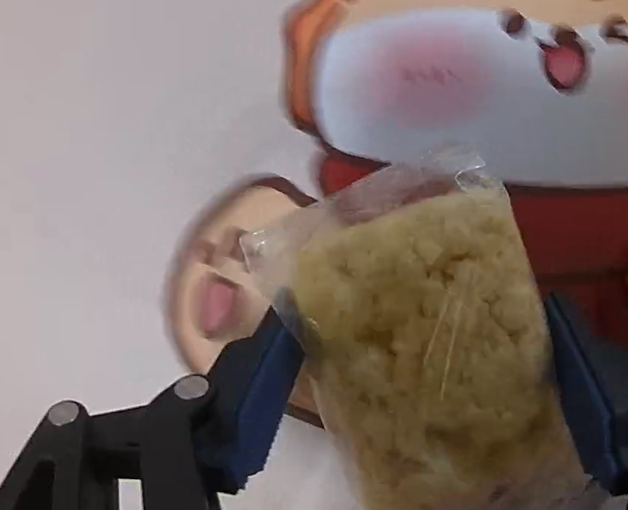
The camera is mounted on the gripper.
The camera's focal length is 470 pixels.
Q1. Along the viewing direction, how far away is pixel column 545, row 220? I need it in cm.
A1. 12.6 cm

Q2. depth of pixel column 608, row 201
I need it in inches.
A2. 4.9 in

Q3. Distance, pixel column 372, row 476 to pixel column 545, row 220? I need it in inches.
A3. 3.5 in

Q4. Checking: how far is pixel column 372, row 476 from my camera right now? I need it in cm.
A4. 10.6 cm

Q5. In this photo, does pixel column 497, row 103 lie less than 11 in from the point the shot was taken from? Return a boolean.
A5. true

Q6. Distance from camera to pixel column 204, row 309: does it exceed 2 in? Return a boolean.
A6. true

